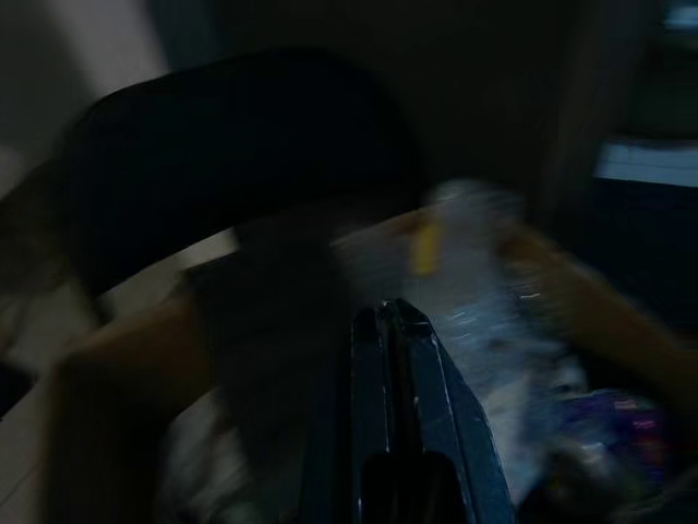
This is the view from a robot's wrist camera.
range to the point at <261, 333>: 0.419 metres
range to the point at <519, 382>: 0.393 metres
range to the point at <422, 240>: 0.504 metres
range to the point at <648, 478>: 0.334 metres
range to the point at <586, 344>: 0.449 metres
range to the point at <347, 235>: 0.503 metres
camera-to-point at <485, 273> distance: 0.487 metres
